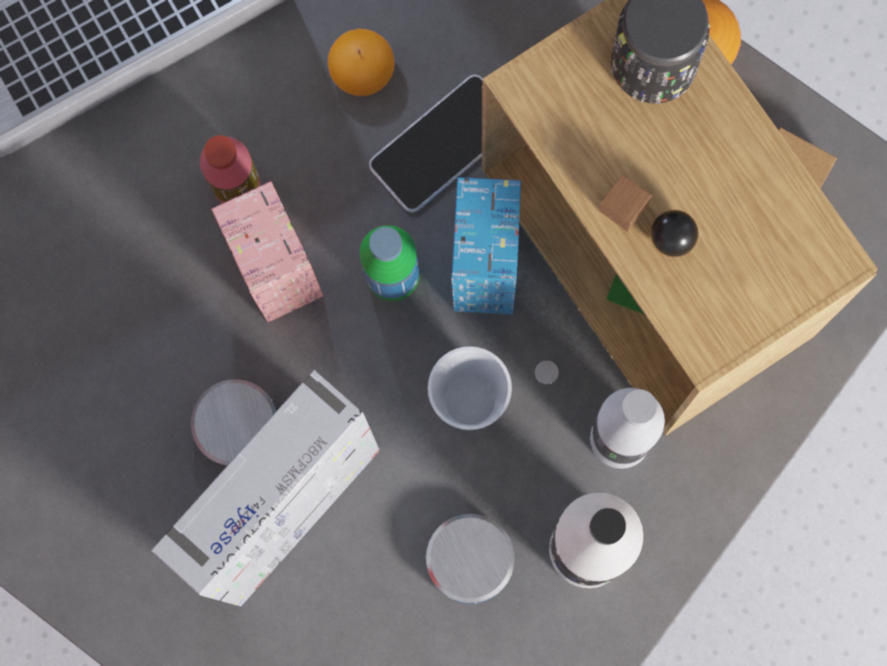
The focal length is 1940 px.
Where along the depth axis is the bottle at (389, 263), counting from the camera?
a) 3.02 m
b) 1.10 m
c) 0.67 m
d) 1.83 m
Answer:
d) 1.83 m
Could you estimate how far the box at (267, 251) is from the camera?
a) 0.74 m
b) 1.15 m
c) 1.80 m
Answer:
c) 1.80 m
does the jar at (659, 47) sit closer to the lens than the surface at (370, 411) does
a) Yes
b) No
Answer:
a) Yes
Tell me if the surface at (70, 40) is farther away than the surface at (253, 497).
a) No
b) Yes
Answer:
b) Yes
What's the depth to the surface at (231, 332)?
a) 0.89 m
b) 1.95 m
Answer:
b) 1.95 m
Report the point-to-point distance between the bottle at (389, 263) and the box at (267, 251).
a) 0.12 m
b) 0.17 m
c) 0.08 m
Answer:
a) 0.12 m
